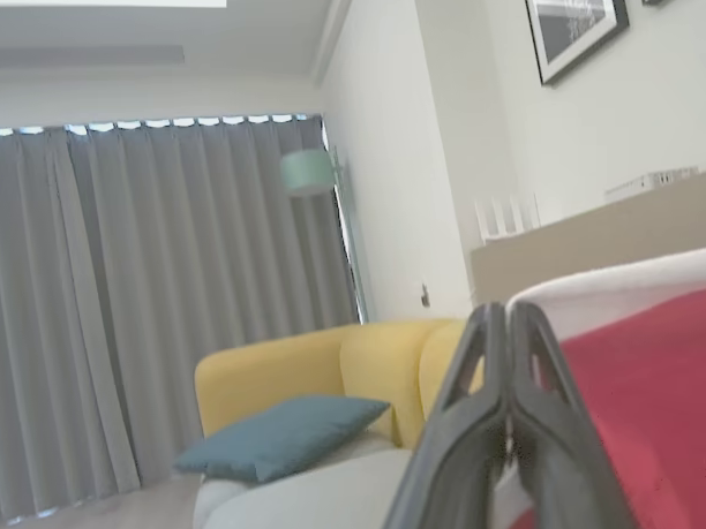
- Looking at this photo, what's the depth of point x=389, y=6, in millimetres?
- 2323 mm
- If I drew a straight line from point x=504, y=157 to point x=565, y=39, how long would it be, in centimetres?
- 53.4 cm
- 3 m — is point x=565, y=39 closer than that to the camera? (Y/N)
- Y
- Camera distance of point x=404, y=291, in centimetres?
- 274.4 cm
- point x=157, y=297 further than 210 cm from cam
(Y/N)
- Y
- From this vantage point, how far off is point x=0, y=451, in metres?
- 3.411 m
